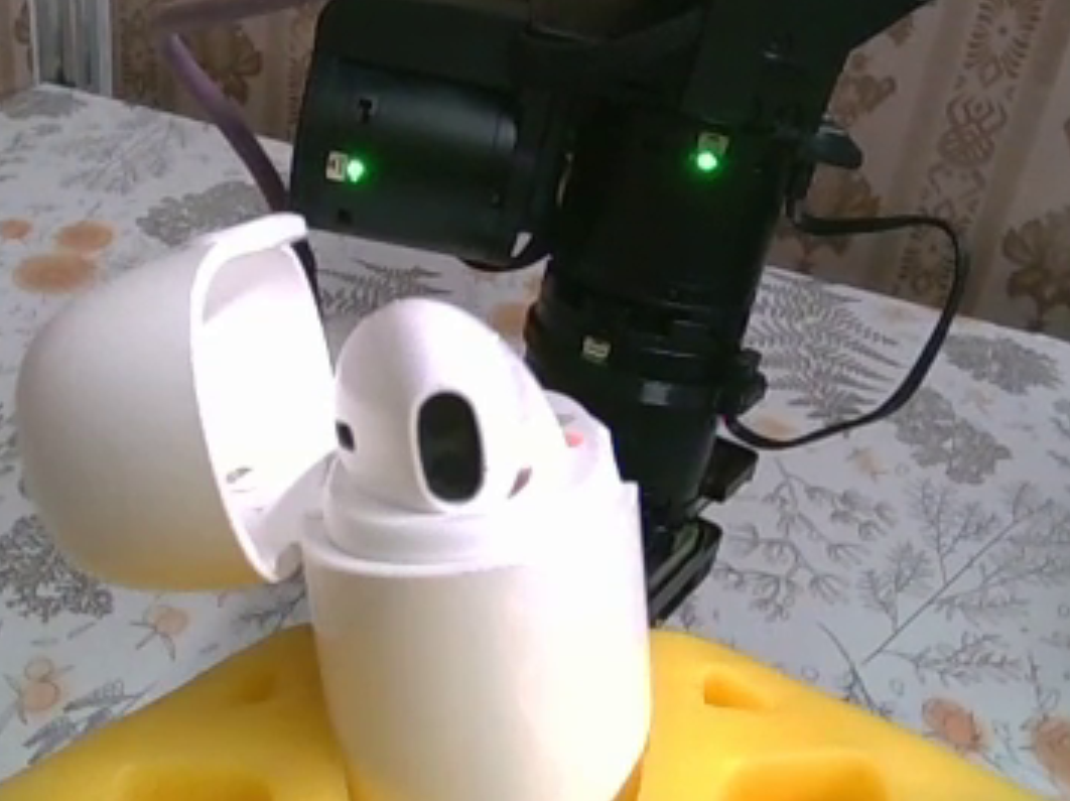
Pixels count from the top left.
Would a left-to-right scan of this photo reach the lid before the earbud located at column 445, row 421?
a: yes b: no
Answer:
a
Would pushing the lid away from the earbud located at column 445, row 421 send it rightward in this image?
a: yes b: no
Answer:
b
